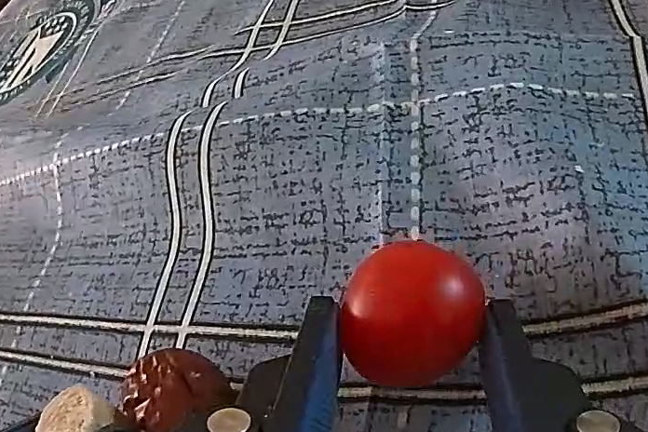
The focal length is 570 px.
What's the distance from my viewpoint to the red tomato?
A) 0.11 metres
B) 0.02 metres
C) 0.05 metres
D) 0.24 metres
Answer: A) 0.11 metres
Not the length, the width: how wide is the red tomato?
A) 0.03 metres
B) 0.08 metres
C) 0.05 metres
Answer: A) 0.03 metres
